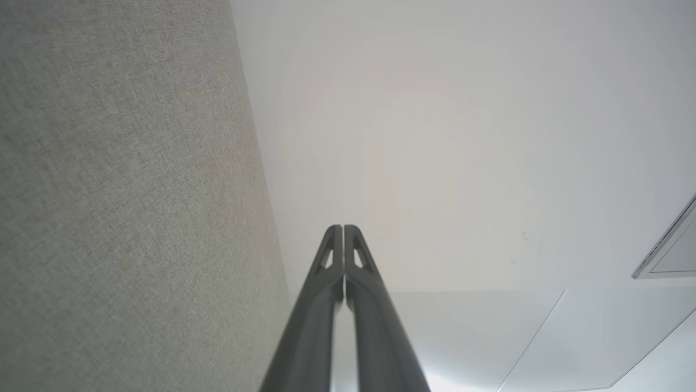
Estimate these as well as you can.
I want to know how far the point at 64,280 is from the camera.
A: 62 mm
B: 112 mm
B: 112 mm
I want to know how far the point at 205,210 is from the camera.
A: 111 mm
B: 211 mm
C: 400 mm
B: 211 mm
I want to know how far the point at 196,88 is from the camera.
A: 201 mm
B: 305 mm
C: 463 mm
A: 201 mm
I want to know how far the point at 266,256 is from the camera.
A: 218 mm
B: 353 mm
B: 353 mm
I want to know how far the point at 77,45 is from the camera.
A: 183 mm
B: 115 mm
B: 115 mm
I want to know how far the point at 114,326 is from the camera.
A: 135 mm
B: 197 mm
A: 135 mm
